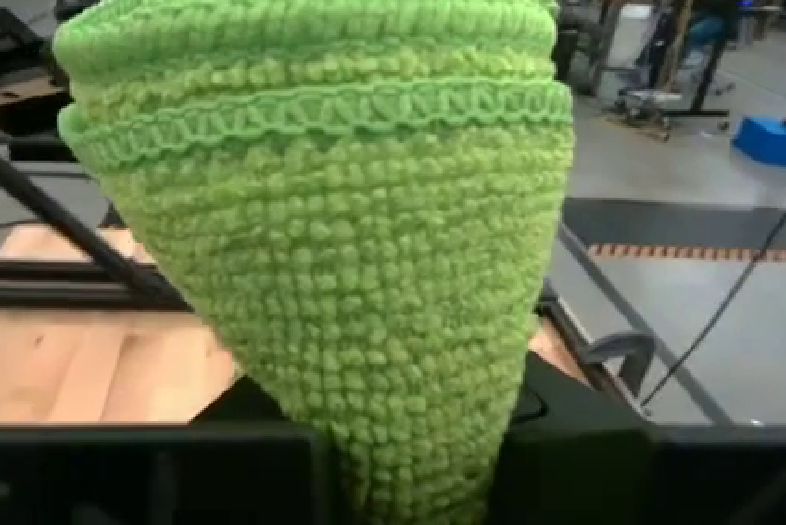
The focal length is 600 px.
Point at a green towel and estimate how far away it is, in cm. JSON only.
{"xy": [317, 119], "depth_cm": 5.7}
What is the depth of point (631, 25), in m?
4.810
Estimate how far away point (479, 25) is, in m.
0.060
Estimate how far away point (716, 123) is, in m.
4.220
